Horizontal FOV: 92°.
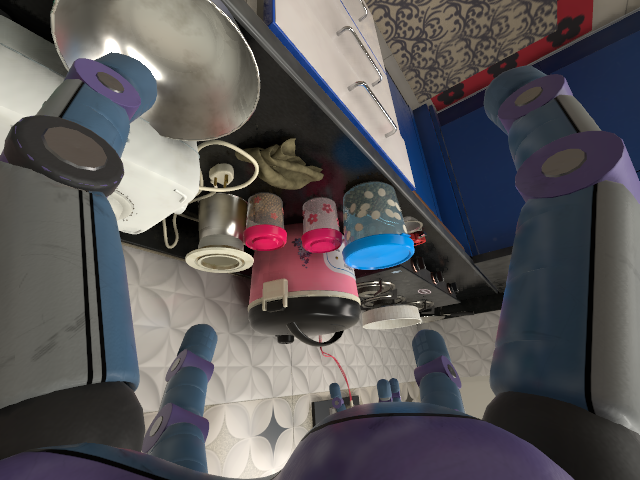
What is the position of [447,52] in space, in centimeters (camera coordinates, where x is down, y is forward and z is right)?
(-77.1, 127.3, 52.5)

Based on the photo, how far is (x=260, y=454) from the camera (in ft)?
2.352

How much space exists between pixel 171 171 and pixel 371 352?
1137mm

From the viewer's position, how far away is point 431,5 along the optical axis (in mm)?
1107

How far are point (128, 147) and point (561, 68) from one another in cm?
155.3

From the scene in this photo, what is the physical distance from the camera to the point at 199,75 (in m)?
0.381

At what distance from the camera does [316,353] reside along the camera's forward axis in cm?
99.3

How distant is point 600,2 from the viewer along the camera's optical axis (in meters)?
1.143

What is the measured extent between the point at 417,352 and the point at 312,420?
819 mm

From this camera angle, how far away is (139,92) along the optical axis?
0.371 ft

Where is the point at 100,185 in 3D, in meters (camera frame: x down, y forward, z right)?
(-0.013, 0.073, -0.052)

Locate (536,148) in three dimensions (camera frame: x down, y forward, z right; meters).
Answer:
(-0.025, 0.084, 0.059)

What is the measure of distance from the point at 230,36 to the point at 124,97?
29.0 centimetres

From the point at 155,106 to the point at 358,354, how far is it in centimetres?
107.7

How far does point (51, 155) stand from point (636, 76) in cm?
160.1

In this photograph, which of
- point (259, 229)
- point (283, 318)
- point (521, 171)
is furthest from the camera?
point (283, 318)

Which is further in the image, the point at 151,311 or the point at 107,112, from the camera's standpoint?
the point at 151,311

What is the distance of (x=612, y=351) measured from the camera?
0.047 m

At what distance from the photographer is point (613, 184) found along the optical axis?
0.209ft

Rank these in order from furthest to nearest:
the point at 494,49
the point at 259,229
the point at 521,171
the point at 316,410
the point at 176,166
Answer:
the point at 494,49 > the point at 316,410 > the point at 259,229 > the point at 176,166 > the point at 521,171

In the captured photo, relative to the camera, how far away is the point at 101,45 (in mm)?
323

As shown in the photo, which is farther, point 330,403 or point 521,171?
point 330,403

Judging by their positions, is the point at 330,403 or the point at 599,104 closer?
the point at 330,403
